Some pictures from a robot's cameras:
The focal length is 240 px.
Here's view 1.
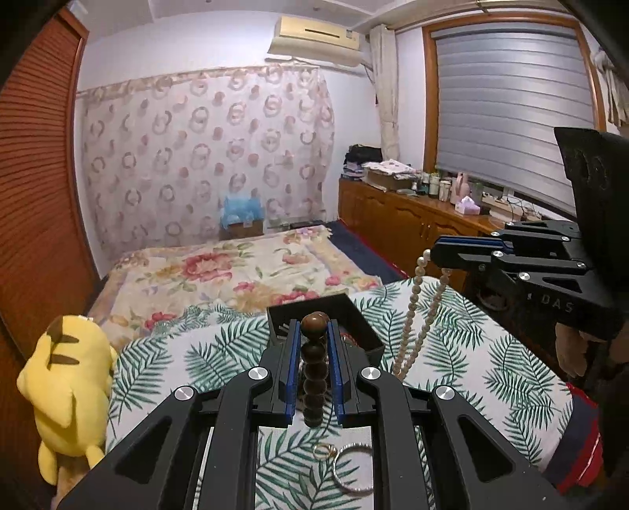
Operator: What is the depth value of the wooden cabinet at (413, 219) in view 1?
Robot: Approximately 1575 millimetres.
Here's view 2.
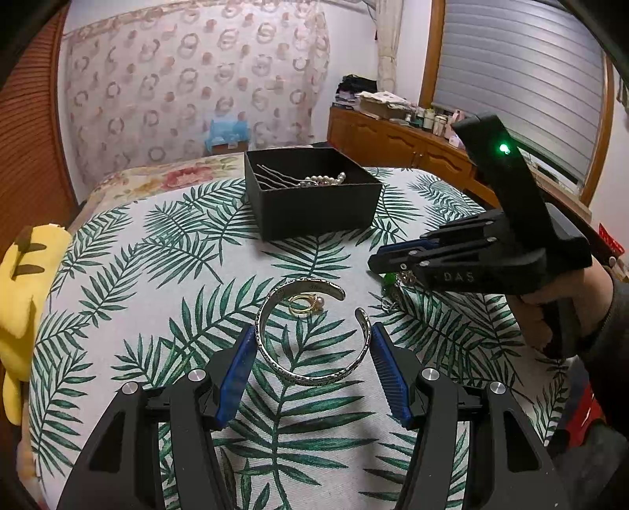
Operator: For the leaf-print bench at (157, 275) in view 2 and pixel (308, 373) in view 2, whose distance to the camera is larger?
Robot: The leaf-print bench at (157, 275) in view 2.
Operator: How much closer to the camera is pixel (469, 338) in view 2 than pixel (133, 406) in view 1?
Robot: 48 millimetres.
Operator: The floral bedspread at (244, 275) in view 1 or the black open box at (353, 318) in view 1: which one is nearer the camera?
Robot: The black open box.
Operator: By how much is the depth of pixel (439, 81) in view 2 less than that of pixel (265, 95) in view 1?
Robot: 326 millimetres.
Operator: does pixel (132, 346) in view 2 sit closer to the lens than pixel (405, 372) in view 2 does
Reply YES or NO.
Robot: NO.
